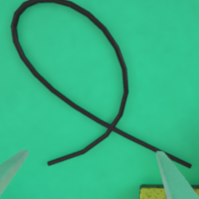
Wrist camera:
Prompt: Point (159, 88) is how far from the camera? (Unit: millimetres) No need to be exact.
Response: 230 mm

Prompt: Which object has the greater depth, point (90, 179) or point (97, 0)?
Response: point (90, 179)

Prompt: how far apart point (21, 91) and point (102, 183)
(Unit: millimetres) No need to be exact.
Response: 134 mm

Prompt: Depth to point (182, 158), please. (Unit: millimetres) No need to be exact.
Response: 250 mm

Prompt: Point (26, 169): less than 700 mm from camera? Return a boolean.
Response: true

